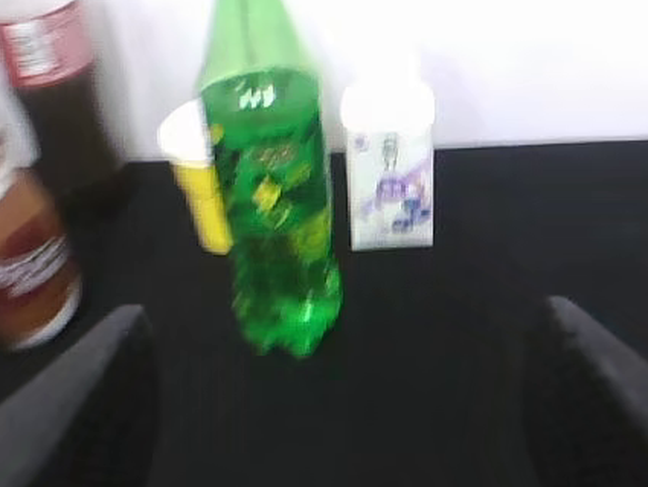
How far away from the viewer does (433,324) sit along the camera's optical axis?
425 mm

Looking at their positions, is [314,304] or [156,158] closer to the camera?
[314,304]

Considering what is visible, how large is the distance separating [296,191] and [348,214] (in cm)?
16.5

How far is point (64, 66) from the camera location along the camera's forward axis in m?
0.483

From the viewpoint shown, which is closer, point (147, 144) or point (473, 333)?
point (473, 333)

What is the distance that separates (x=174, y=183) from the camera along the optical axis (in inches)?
22.23

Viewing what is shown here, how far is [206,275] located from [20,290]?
0.362ft

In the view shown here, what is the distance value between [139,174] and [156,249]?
98 mm

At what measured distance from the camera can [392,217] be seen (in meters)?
0.472

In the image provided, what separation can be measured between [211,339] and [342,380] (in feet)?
0.276

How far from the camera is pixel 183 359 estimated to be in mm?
427

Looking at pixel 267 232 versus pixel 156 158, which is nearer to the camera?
pixel 267 232

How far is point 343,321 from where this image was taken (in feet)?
1.427

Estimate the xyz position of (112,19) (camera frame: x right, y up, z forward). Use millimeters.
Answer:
(-153, 162, 540)

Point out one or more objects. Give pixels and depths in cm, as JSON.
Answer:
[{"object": "sprite", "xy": [264, 188], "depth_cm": 34.3}]

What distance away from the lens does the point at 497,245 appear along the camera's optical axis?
0.471 m

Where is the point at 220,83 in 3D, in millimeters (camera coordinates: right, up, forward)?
(-45, 69, 322)

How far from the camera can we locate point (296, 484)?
35.9cm
